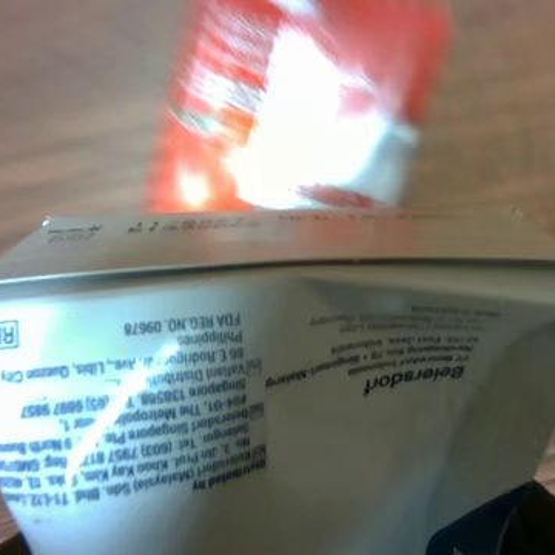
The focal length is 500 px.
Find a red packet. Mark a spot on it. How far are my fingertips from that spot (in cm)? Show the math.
Where the fingertips would meet: at (307, 459), depth ≈ 9.5 cm
Red packet: at (307, 71), depth ≈ 13.9 cm
Forward = object depth − fingertip depth = 13.9 − 9.5 = 4.4 cm
Right of the fingertips ≈ 0.0 cm
Down from the fingertips ≈ -9.2 cm
Straight-line distance = √(forward² + right² + down²) = √(4.4² + 0.0² + (-9.2)²) = 10.2 cm
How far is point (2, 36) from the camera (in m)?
0.163
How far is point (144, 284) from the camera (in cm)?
5.4
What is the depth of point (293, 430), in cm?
6.0
